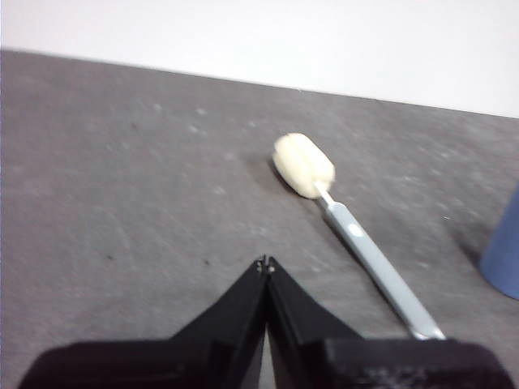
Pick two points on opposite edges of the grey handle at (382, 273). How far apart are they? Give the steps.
Real size ≈ 1.9 cm
Endpoints: (375, 279), (392, 266)
Apparent size = √((392 - 375)² + (279 - 266)²) = 21 px
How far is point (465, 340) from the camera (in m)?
0.289
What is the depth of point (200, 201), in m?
0.371
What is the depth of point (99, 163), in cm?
39.0
